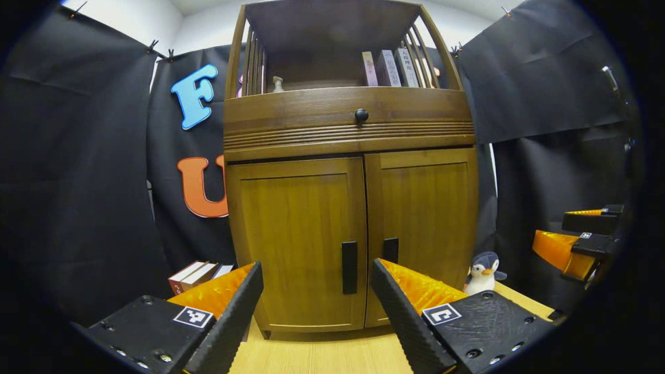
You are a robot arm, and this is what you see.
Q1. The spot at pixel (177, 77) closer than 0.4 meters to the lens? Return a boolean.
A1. false

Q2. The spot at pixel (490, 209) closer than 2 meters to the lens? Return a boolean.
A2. true

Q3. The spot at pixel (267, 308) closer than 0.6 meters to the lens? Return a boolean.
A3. true

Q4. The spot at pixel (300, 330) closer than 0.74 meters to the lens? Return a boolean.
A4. true

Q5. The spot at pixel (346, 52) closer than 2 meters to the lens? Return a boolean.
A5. true

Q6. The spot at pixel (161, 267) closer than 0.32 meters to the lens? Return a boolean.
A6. false

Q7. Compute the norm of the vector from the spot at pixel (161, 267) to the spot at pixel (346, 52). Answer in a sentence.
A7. The spot at pixel (161, 267) and the spot at pixel (346, 52) are 1.304 meters apart.

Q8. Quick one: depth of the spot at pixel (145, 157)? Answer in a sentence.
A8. The spot at pixel (145, 157) appears at a camera distance of 0.667 meters.

